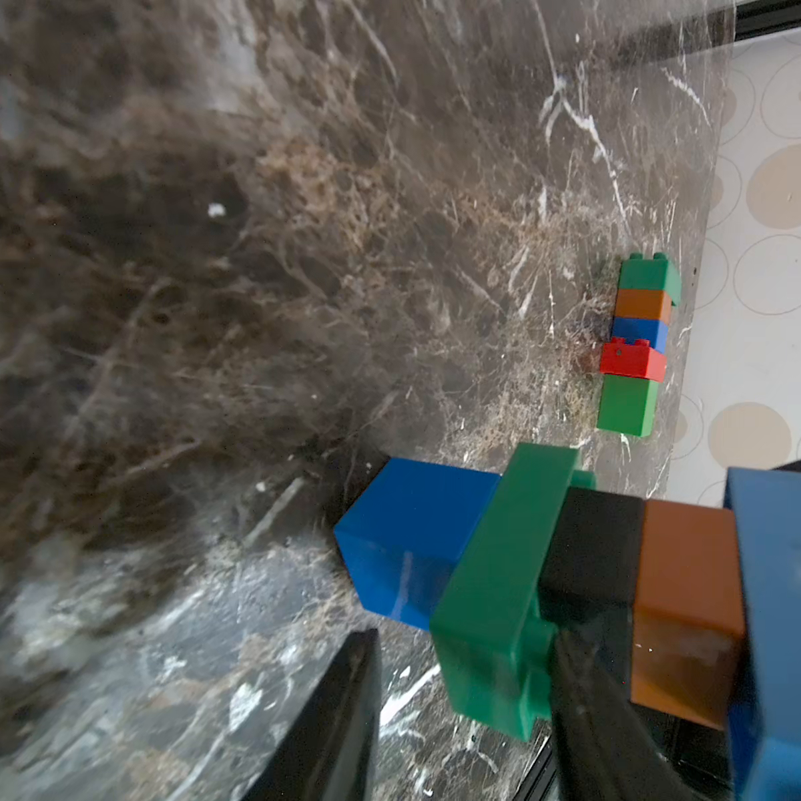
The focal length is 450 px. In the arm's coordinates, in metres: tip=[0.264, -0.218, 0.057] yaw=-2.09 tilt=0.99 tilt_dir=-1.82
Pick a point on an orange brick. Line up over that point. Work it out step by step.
Orange brick: pixel (691, 624)
Going straight down, the gripper lands at: (461, 654)
Offset right in the image ≈ 0.019 m
Offset up in the image ≈ 0.012 m
Image right, in the arm's axes = (cos(yaw), sin(yaw)) = (cos(-2.09), sin(-2.09)) = (-0.496, -0.868)
Image up, in the arm's axes = (-sin(yaw), cos(yaw)) = (0.868, -0.496)
Move = offset right · image right + offset up · image up = 0.019 · (-0.496, -0.868) + 0.012 · (0.868, -0.496) = (0.001, -0.022) m
Target = tip + move = (0.264, -0.218) + (0.001, -0.022) = (0.265, -0.240) m
Distance to move = √(0.001² + (-0.022)²) = 0.022 m
Lined up already (within 0.02 m)? 0.022 ≥ 0.02, so no
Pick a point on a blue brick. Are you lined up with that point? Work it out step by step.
Blue brick: pixel (402, 532)
Going straight down, the gripper lands at: (461, 654)
Offset right in the image ≈ 0.015 m (measured in the arm's xy plane; from this camera angle, the point appears left of the landing spot)
Offset up in the image ≈ 0.011 m
Image right, in the arm's axes = (cos(yaw), sin(yaw)) = (cos(-2.09), sin(-2.09)) = (-0.496, -0.868)
Image up, in the arm's axes = (-sin(yaw), cos(yaw)) = (0.868, -0.496)
Move = offset right · image right + offset up · image up = 0.015 · (-0.496, -0.868) + 0.011 · (0.868, -0.496) = (0.002, -0.018) m
Target = tip + move = (0.264, -0.218) + (0.002, -0.018) = (0.266, -0.236) m
Distance to move = √(0.002² + (-0.018)²) = 0.018 m
Lined up (within 0.02 m)? 0.018 < 0.02, so yes
